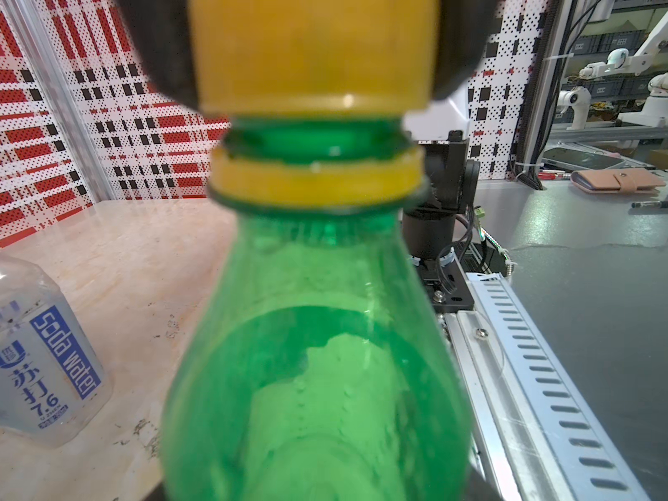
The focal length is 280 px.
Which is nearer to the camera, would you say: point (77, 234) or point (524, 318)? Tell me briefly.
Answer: Point (524, 318) is in front.
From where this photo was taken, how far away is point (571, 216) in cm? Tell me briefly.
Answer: Roughly 48.0 centimetres.
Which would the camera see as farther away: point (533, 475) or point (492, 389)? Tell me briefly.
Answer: Farther: point (492, 389)
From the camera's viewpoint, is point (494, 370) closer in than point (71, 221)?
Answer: yes
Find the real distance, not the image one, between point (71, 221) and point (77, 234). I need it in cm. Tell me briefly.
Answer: Estimated: 9.7 centimetres.
